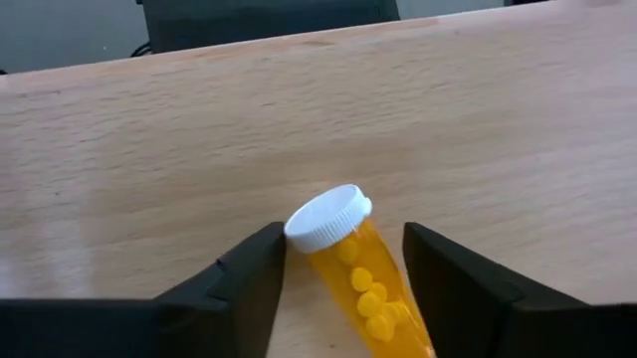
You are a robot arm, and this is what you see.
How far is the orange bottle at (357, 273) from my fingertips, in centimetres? 1.7 cm
